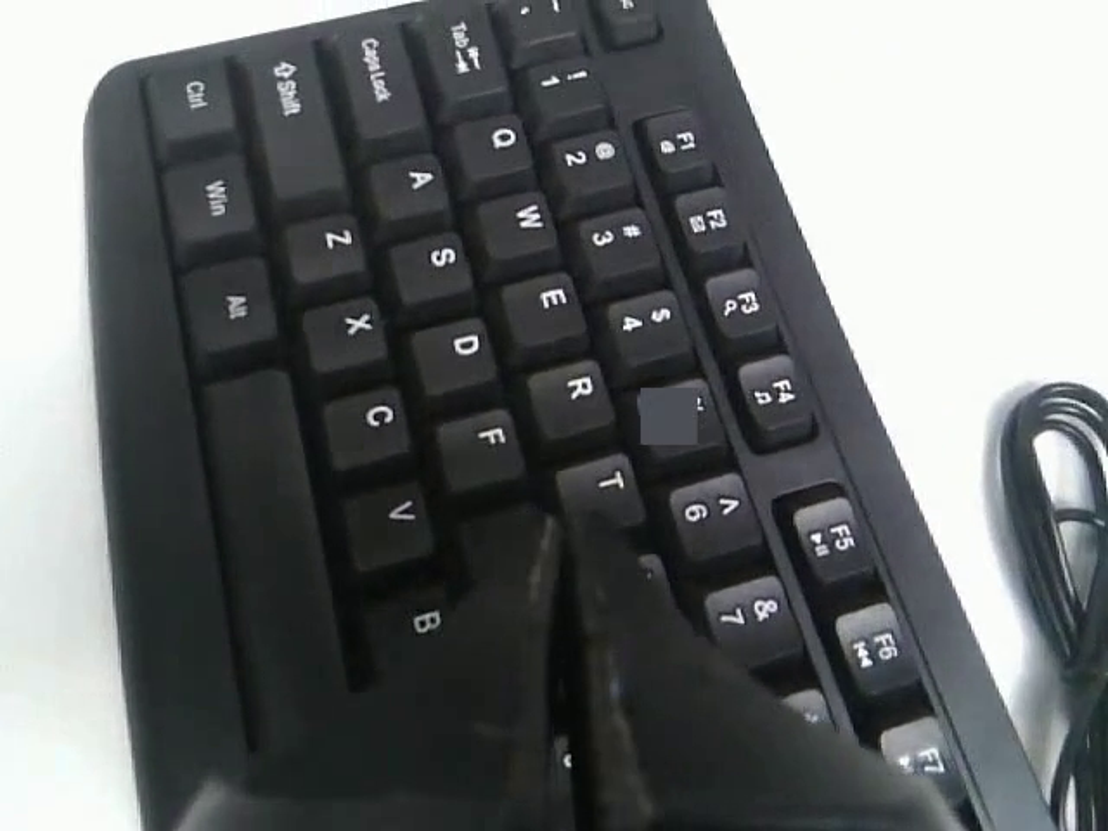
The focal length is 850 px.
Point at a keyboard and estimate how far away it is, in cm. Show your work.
Location: (444, 267)
Edges: (103, 455), (873, 408)
Span in the image = sqrt((873 - 103)**2 + (455 - 408)**2) = 771 px
Real span ~ 14.3 cm
Distance = focal length * real span / span in the image = 850 * 14.3 / 771 = 15.8 cm
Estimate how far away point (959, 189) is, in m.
0.203
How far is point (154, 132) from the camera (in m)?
0.177
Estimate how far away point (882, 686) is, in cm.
14.3
